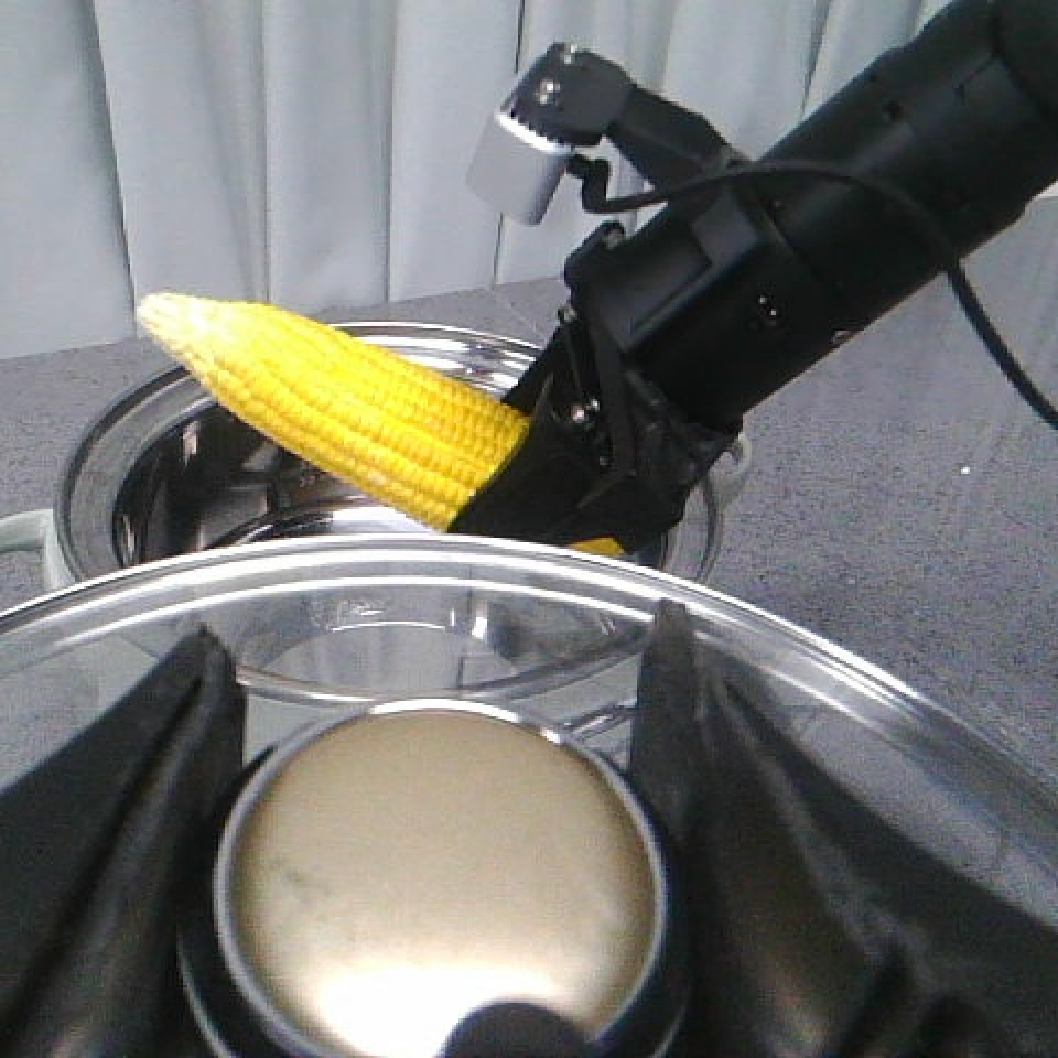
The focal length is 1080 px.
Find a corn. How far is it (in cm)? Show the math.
Location: (386, 424)
Edges: (142, 302), (491, 477)
Size in the image = sqrt((491 - 142)^2 + (477 - 302)^2) = 390 px
Physical size: about 14.1 cm
Depth = focal length * physical size / size in the image = 1080 * 14.1 / 390 = 39.0 cm
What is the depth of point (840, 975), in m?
0.070
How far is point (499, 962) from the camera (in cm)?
8.3
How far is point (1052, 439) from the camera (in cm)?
70.5
